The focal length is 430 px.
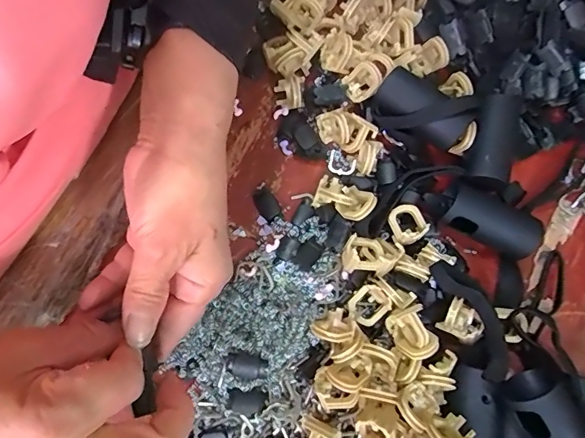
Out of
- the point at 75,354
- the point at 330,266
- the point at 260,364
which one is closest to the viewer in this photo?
the point at 75,354

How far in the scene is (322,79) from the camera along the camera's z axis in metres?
0.312

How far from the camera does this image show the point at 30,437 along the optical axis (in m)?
0.149

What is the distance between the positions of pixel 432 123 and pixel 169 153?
0.171 metres

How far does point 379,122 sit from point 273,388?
0.186 m

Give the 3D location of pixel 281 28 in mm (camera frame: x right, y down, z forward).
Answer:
(-9, -138, 314)

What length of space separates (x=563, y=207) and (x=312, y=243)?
0.621 feet

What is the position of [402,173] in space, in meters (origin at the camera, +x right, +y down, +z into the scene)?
(0.075, -0.031, 0.303)

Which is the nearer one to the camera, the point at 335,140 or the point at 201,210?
the point at 201,210

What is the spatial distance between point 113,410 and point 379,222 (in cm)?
20.1

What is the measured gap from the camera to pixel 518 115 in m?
0.319

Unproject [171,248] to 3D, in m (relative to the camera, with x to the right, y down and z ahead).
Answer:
(-0.055, 0.013, 0.195)

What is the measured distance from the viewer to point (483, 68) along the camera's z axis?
31.7cm

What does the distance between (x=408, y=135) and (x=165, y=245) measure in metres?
0.185

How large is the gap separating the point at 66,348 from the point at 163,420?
0.177 ft

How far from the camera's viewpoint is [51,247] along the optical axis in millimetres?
256

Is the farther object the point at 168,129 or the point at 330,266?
the point at 330,266

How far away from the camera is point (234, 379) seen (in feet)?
0.841

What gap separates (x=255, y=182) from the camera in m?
0.299

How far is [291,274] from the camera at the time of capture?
0.919ft

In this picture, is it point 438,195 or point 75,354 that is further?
point 438,195

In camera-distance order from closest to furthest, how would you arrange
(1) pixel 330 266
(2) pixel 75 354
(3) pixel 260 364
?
(2) pixel 75 354 < (3) pixel 260 364 < (1) pixel 330 266

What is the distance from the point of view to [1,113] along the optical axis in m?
0.135
